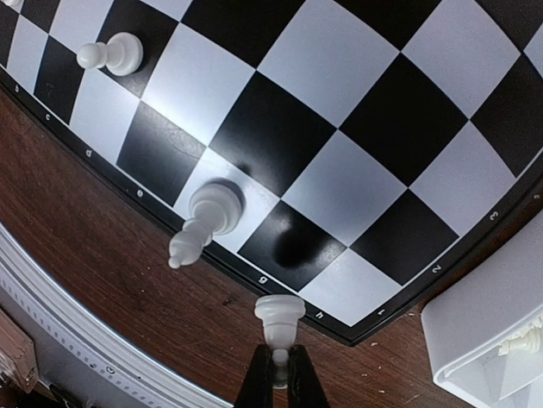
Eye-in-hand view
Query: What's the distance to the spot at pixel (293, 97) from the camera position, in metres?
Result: 0.086 metres, roughly.
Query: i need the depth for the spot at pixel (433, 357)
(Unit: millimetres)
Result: Its depth is about 104 millimetres.
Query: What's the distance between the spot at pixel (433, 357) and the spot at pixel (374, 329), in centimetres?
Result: About 3.2 centimetres.
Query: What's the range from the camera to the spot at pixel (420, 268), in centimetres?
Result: Roughly 10.5 centimetres.
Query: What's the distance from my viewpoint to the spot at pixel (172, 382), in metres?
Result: Depth: 0.225 metres.
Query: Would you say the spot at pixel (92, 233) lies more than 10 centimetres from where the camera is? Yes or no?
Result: Yes.
